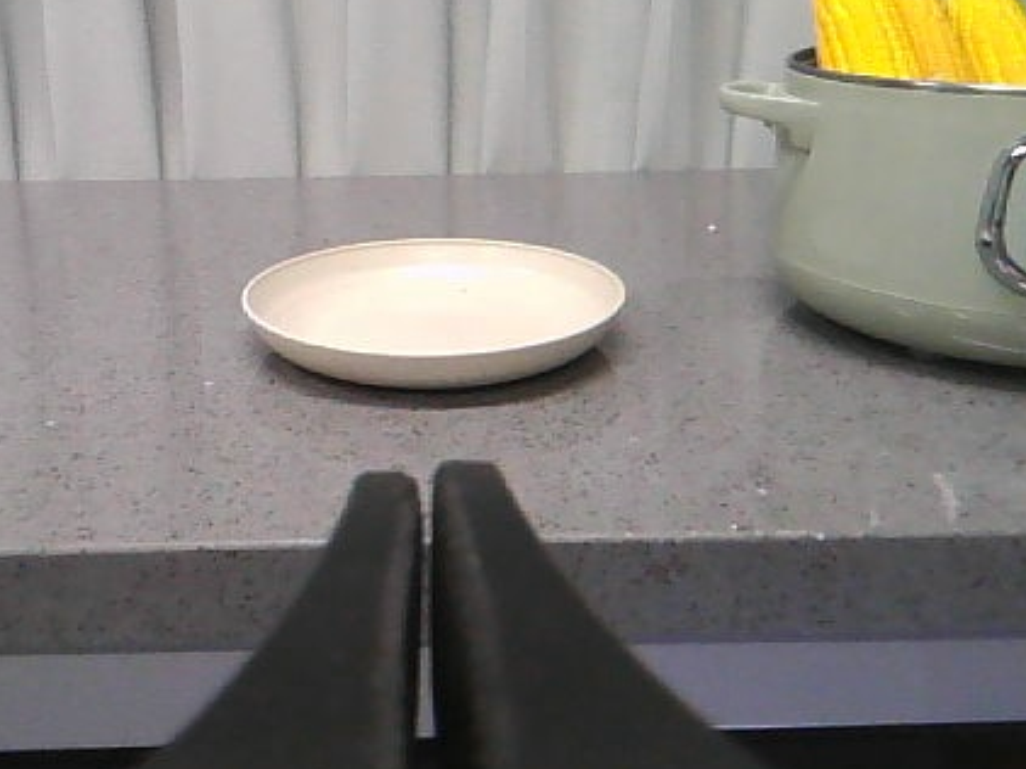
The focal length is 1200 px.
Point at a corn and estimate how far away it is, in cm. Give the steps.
Pixel: (983, 15)
Endpoints: (964, 45), (1025, 14)
Apparent size = √((1025 - 964)² + (45 - 14)²) = 68 px
True size ≈ 3.6 cm
Distance from the camera = focal length · true size / apparent size = 1200 · 3.6 / 68 = 63.5 cm
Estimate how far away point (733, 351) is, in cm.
59.6
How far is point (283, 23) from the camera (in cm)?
101.3
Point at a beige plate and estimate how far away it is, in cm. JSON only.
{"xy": [429, 305], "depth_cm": 65.2}
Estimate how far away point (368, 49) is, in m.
1.01
